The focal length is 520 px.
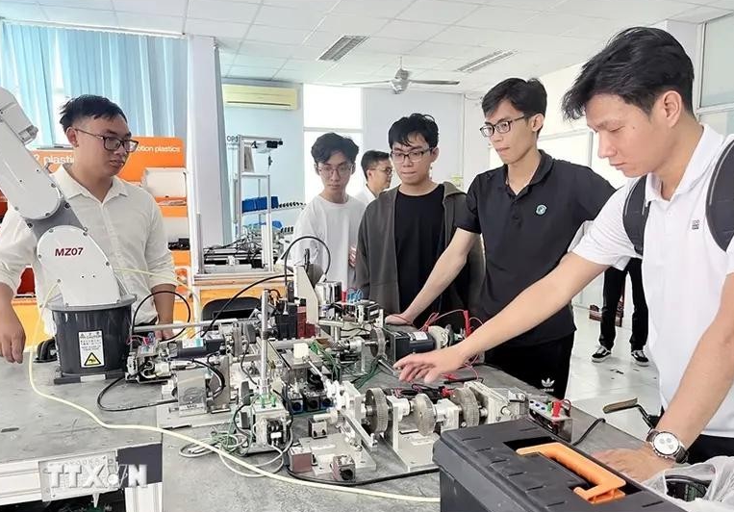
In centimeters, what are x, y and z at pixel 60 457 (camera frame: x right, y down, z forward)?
(-63, 41, 107)

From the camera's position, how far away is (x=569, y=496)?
2.12 ft

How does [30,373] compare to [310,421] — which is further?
[30,373]

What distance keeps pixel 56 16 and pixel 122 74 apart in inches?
30.4

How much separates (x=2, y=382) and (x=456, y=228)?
1.62m

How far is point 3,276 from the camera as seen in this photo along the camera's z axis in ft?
5.45

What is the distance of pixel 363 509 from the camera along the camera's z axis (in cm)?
90

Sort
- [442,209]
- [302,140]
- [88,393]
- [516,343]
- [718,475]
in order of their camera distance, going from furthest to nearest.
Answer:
1. [302,140]
2. [442,209]
3. [516,343]
4. [88,393]
5. [718,475]

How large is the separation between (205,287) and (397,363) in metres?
2.25

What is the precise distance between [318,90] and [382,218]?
18.2 ft

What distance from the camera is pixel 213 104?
17.4 ft

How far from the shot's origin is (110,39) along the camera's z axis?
16.6ft

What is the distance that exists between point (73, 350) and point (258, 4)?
360 cm

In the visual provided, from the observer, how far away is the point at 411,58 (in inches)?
234

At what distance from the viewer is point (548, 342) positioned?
176 centimetres

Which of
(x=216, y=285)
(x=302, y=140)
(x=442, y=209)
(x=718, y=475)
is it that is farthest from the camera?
(x=302, y=140)

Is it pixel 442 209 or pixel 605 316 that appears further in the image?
pixel 605 316

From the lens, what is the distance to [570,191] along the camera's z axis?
68.9 inches

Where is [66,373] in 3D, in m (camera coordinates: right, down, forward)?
(-0.87, 0.34, 1.51)

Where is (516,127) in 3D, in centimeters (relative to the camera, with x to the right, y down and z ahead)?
(52, -45, 181)

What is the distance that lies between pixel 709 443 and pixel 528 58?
5.69 m

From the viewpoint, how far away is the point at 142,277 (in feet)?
6.49

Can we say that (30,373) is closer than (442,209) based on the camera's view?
Yes
